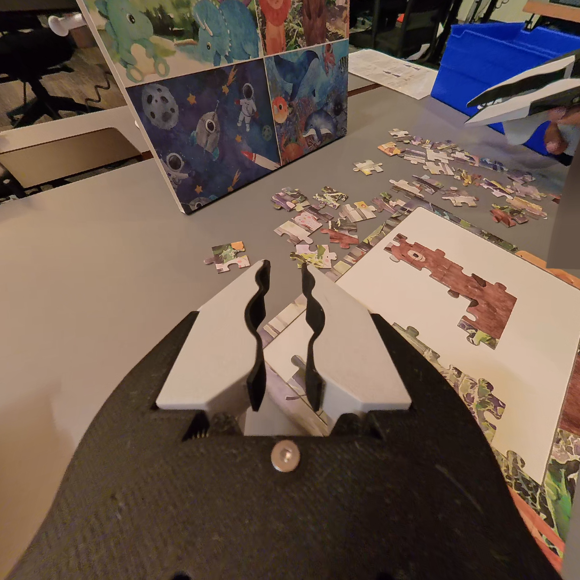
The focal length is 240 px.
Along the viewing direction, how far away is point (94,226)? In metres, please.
0.253m
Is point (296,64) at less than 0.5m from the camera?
yes
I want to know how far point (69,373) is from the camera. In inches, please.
6.8in
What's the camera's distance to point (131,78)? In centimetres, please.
19.2cm
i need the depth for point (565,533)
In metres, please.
0.140m
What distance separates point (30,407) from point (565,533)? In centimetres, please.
33.5cm
